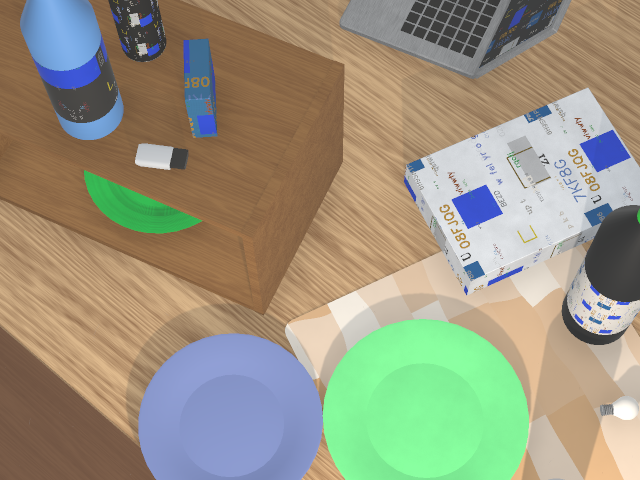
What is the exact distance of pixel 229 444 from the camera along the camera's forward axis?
1.488 meters

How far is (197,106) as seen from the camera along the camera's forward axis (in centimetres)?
131.7

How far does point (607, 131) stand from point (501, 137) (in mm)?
142

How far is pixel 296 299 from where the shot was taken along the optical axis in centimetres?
156.8

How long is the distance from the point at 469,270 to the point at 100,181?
0.504 metres

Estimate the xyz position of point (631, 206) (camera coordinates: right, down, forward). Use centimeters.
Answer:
(34.7, -3.7, 134.1)

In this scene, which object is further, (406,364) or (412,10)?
(412,10)

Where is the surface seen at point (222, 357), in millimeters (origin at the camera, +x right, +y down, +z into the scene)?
(-123, 149, 1525)

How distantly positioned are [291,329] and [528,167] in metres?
0.376

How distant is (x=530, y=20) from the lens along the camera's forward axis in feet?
5.262

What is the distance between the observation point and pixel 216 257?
1.579 meters

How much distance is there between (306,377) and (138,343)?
22.4 cm

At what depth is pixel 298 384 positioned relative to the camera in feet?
4.937

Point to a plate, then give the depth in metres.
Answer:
[425,406], 1.503 metres

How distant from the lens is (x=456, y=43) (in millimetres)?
1708

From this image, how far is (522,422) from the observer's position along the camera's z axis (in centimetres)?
147.9

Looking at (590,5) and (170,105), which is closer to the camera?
(170,105)

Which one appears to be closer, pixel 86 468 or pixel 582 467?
pixel 582 467
